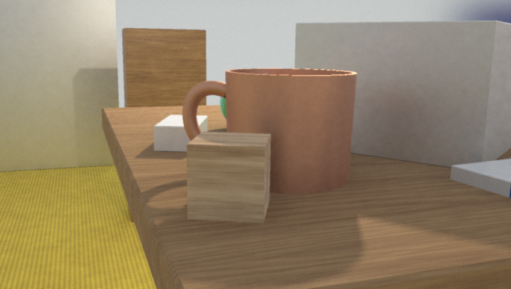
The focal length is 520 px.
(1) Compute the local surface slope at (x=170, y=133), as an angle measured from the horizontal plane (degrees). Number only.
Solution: 90
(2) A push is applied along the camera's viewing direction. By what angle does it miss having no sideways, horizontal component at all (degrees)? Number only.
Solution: 79
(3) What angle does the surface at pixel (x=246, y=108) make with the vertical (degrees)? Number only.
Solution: 2
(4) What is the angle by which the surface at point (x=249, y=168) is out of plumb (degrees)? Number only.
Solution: 0
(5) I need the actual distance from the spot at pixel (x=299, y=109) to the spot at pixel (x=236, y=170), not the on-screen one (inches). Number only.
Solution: 2.6
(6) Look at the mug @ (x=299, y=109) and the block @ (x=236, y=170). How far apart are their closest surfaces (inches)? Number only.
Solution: 0.6
